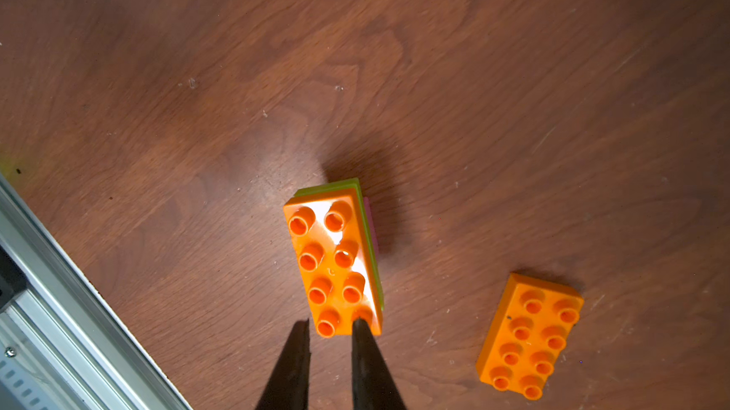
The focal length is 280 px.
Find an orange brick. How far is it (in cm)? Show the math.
Pixel: (536, 319)
Edge pixels: (508, 390), (550, 282)
Size in pixels = sqrt((550 - 508)^2 + (390 - 282)^2) = 116 px
Real size: about 6.3 cm
Depth = focal length * real size / size in pixels = 280 * 6.3 / 116 = 15.2 cm
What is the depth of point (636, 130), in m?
0.128
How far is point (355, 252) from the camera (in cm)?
12.0
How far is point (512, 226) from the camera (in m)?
0.148
